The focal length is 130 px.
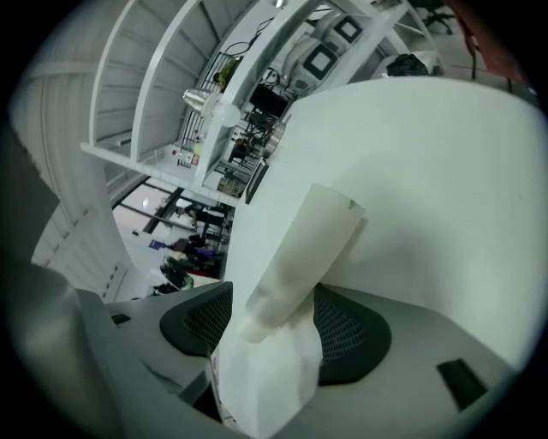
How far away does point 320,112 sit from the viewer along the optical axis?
193mm

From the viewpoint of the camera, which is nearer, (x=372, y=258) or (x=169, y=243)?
(x=372, y=258)

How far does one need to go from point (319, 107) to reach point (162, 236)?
451.2cm

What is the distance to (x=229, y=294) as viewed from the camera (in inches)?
3.28

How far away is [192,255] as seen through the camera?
269.5 centimetres

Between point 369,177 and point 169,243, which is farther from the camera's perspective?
point 169,243

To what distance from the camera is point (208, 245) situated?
3393mm

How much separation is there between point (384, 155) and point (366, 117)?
0.207 ft

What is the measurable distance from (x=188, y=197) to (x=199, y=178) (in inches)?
195.83

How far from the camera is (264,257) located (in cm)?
21.7

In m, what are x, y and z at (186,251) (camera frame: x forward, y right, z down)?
(2.748, -2.162, 0.780)

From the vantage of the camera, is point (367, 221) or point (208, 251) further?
point (208, 251)

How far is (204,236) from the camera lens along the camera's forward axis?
3.319m

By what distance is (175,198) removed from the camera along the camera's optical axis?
4.157 m

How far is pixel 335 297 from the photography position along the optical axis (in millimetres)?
68

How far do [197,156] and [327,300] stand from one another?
2.828 feet

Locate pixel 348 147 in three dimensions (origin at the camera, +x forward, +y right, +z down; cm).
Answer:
(11.7, 8.0, -7.7)

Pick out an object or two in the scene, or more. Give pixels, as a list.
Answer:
- table [428, 171]
- roll [308, 249]
